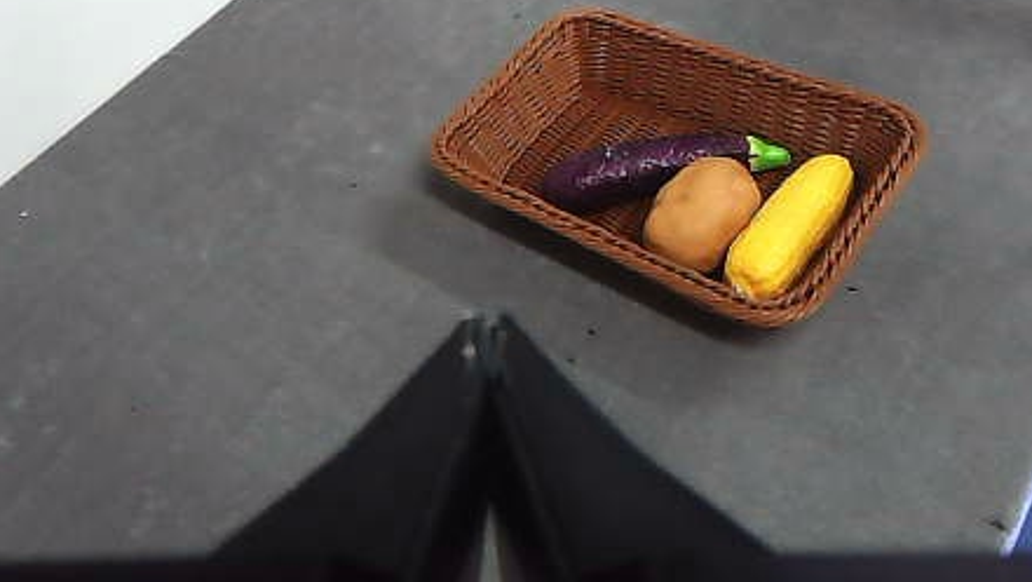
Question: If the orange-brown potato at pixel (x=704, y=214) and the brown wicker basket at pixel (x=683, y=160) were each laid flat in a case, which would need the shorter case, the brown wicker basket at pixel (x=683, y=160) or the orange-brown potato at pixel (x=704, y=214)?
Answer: the orange-brown potato

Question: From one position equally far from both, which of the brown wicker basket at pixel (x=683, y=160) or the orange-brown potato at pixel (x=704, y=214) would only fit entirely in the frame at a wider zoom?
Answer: the brown wicker basket

